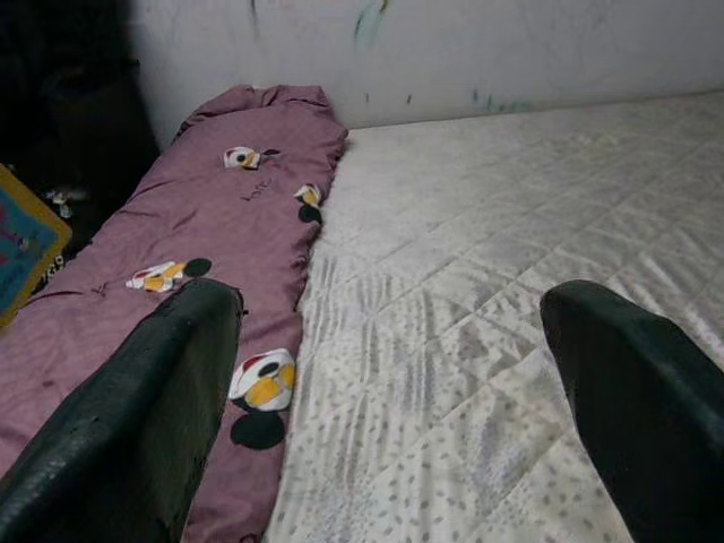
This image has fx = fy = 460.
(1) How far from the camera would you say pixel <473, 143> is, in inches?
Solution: 44.6 inches
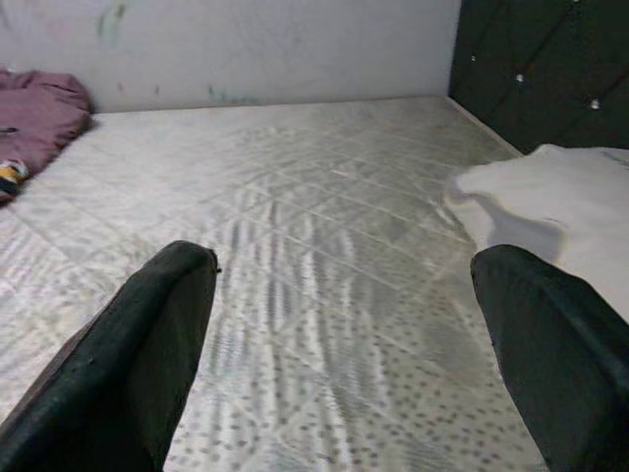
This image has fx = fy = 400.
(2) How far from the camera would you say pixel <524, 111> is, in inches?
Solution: 38.8 inches
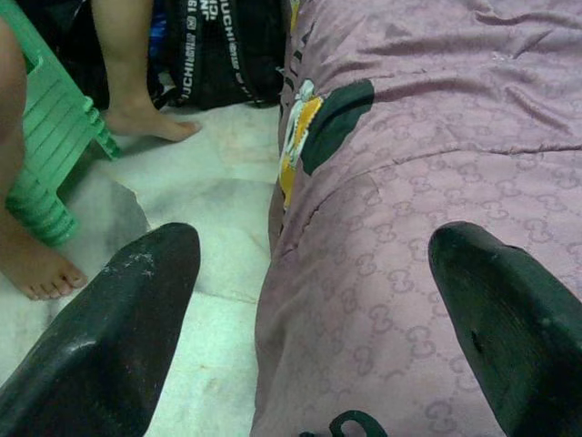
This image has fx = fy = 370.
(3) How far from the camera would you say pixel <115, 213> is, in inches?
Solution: 32.9 inches
